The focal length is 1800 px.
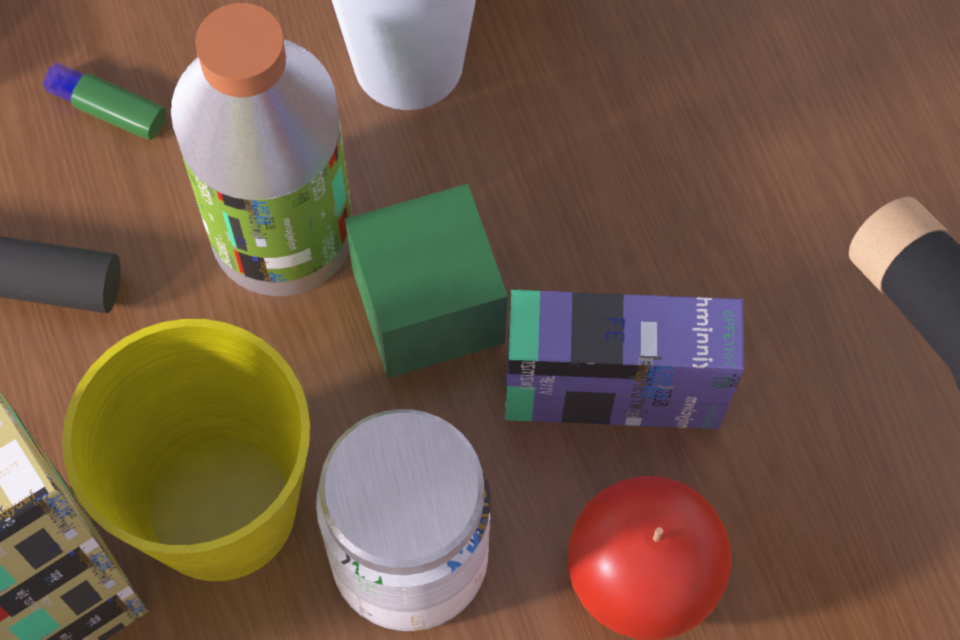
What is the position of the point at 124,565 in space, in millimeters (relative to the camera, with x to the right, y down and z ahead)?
(-140, 97, 709)

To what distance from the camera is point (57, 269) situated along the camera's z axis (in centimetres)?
72.8

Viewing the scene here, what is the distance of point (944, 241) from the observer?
0.594m

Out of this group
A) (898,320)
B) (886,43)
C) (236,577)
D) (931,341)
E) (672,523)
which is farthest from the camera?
(886,43)

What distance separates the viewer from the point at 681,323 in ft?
2.203

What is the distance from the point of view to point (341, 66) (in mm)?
793

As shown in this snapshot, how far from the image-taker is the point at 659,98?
2.585 ft

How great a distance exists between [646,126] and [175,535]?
0.874 feet

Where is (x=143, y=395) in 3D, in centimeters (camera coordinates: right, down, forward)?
(-12.6, 2.8, 67.4)

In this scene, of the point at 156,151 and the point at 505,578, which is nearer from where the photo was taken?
the point at 505,578

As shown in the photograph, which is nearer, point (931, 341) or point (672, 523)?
point (931, 341)

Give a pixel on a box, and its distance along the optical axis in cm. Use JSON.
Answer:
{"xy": [623, 358], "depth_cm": 66.6}

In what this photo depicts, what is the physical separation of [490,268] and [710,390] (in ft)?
0.319

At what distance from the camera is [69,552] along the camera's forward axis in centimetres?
59.6

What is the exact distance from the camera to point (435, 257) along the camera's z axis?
704 millimetres

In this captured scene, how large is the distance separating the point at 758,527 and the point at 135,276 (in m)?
0.277

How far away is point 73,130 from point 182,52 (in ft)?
0.195

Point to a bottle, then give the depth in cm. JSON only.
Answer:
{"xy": [264, 153], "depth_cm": 64.4}

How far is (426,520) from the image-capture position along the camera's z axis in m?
0.615
